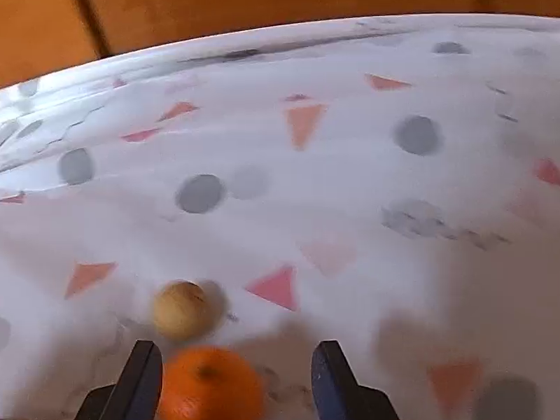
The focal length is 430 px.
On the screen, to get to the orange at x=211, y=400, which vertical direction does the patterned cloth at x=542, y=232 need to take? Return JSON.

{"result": "down"}

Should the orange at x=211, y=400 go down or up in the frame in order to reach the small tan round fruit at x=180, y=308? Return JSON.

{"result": "up"}

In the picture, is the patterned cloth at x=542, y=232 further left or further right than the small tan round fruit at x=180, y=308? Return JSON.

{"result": "right"}

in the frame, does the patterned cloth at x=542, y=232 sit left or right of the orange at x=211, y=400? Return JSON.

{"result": "right"}

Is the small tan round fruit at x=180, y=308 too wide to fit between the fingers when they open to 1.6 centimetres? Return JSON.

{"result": true}

